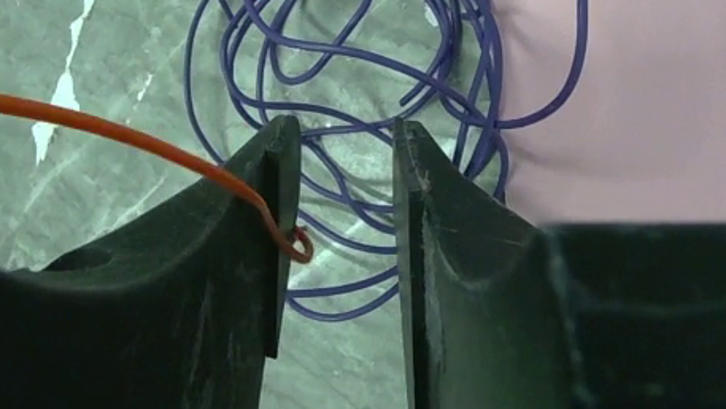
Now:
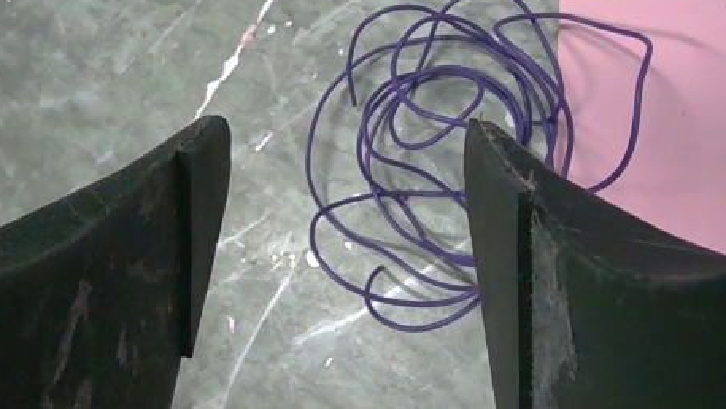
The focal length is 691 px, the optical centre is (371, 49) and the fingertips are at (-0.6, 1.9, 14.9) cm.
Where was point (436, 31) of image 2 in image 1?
out of view
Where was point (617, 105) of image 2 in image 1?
out of view
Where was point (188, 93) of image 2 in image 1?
[52, 39]
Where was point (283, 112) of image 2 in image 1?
[159, 46]
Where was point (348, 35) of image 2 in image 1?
out of view
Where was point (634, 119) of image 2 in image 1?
[580, 2]
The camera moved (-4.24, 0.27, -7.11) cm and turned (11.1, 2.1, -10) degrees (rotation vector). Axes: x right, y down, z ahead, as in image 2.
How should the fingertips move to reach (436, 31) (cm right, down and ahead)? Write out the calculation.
In image 1: out of view, so can't triangulate
Estimated depth: about 26.6 cm
Right of the camera = (x - centre x) * depth / focal length = (436 - 371) * 26.6 / 691 = 2.5 cm
Down from the camera = (y - centre y) * depth / focal length = (31 - 49) * 26.6 / 691 = -0.7 cm
From the fingertips = (right, down, depth) - fingertips = (2.5, -0.7, 26.6) - (-0.6, 1.9, 14.9) = (3.1, -2.6, 11.7) cm
Would closing now pinch that exact spot? no
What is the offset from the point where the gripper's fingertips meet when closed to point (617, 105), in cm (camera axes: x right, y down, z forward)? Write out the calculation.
In image 1: out of view, so can't triangulate
Estimated depth: about 23.1 cm
Right of the camera = (x - centre x) * depth / focal length = (617 - 371) * 23.1 / 691 = 8.2 cm
Down from the camera = (y - centre y) * depth / focal length = (105 - 49) * 23.1 / 691 = 1.9 cm
From the fingertips = (right, down, depth) - fingertips = (8.2, 1.9, 23.1) - (-0.6, 1.9, 14.9) = (8.8, 0.0, 8.2) cm
Would closing now pinch that exact spot? no
